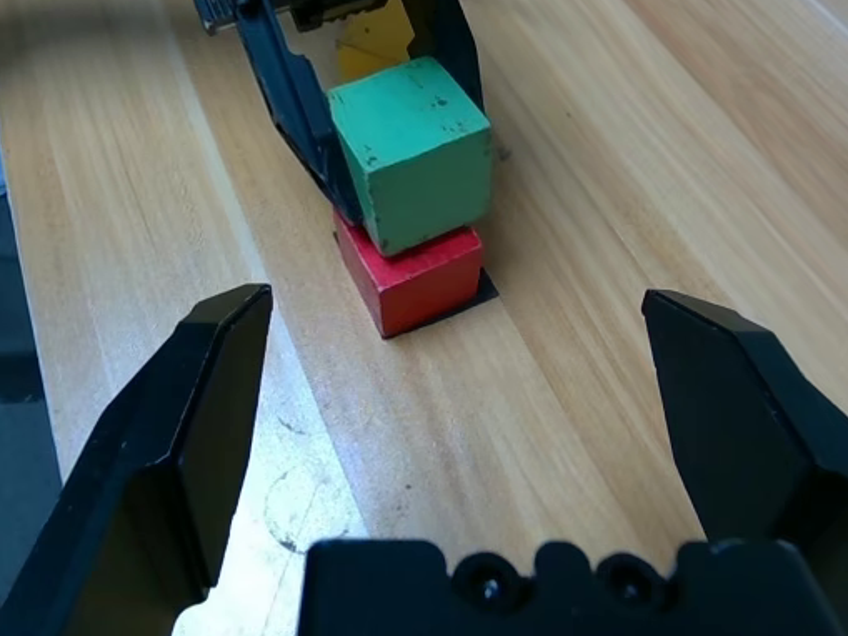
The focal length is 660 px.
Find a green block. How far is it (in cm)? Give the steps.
Position in the image: (414, 132)
Edges: (391, 69), (446, 232)
Apparent size = sqrt((446 - 391)**2 + (232 - 69)**2) = 172 px
Real size ~ 5.5 cm
Depth = focal length * real size / apparent size = 660 * 5.5 / 172 = 21.1 cm
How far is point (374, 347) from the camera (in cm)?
24.5
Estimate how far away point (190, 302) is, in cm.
25.5
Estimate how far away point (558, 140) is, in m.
0.291
